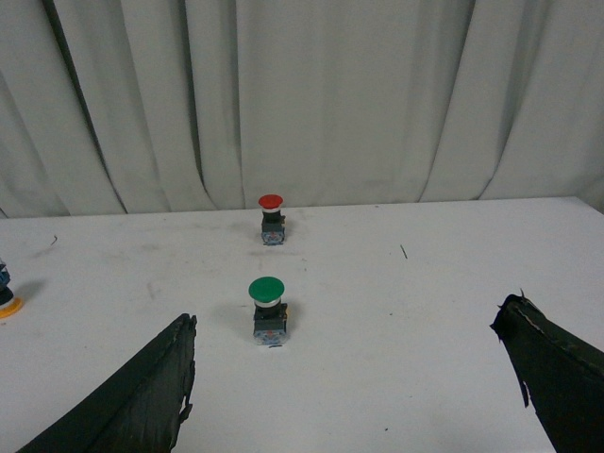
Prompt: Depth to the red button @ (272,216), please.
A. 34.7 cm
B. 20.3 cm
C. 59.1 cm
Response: C.

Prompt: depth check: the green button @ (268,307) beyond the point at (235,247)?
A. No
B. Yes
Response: A.

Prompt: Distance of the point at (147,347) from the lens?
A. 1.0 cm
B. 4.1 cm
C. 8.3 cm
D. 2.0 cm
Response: C.

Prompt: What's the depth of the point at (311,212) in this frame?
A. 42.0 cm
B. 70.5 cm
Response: B.

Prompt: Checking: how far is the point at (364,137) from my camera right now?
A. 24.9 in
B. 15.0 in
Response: A.

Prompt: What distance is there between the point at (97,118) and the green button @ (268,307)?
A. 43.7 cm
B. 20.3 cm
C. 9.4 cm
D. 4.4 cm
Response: A.

